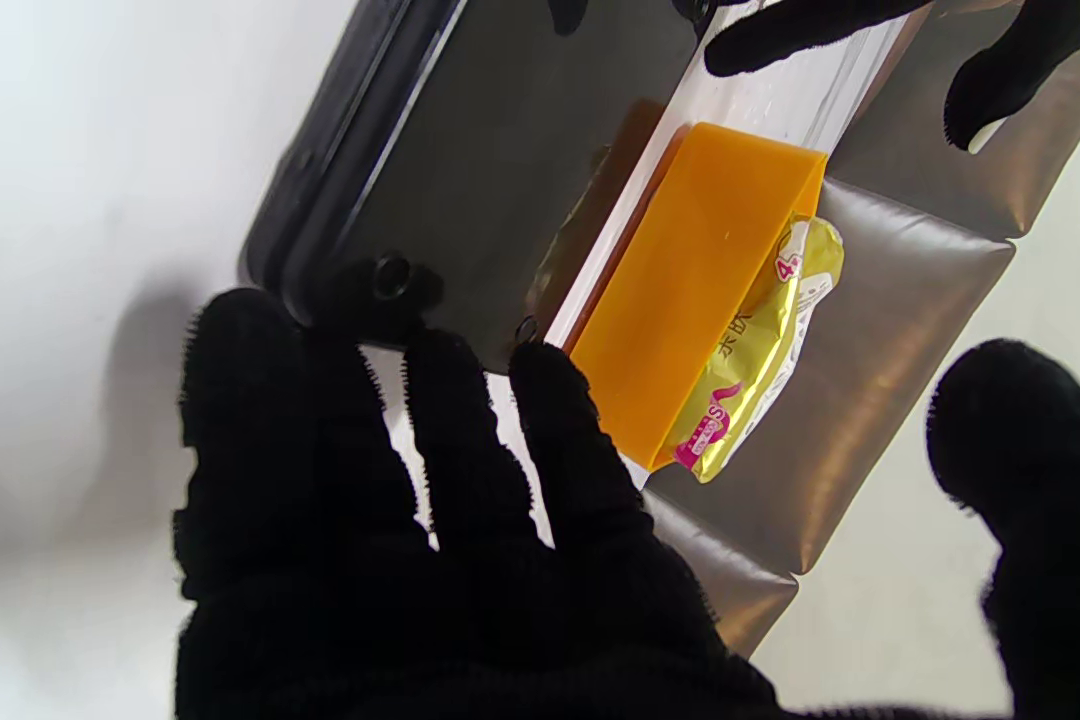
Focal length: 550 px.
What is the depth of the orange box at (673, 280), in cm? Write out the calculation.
Actual size ≈ 5.8 cm
Edges: (622, 255), (735, 311)
Size in the image = √((735 − 622)² + (311 − 255)²) = 126 px
Distance from the camera = focal length × actual size ÷ size in the image = 550 × 5.8 ÷ 126 = 25.3 cm
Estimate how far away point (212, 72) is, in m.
0.099
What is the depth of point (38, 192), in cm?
8.8
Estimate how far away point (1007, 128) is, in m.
0.529
